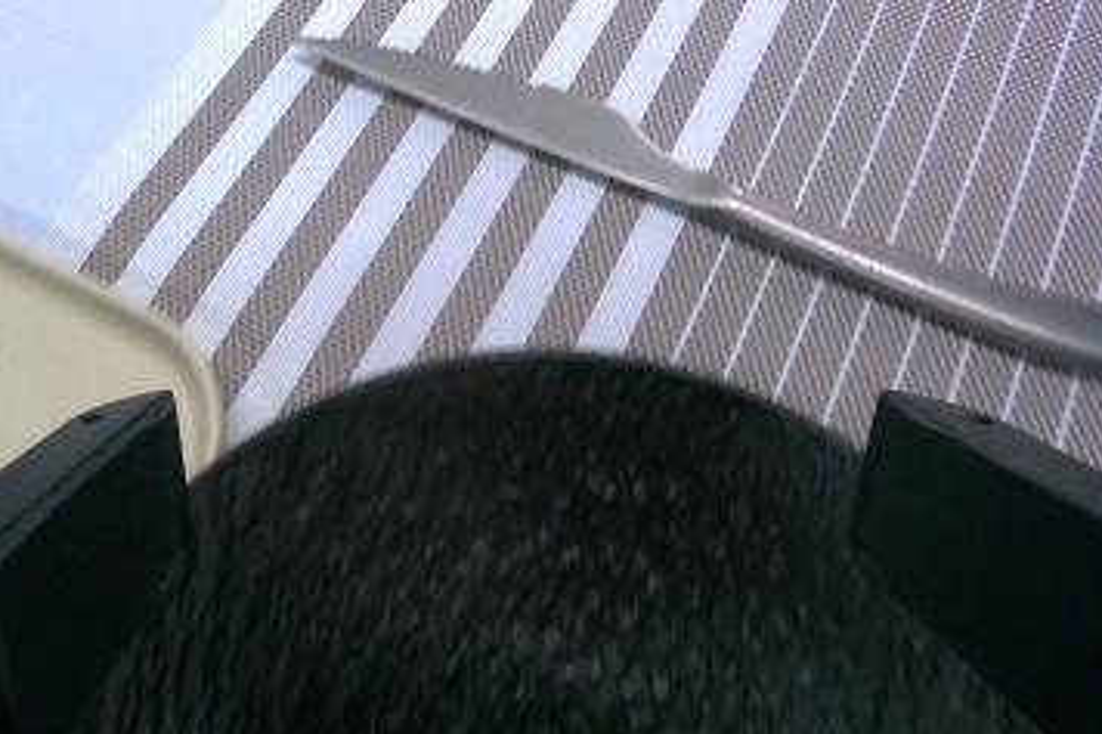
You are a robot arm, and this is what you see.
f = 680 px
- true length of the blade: 105 millimetres
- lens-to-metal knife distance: 161 millimetres
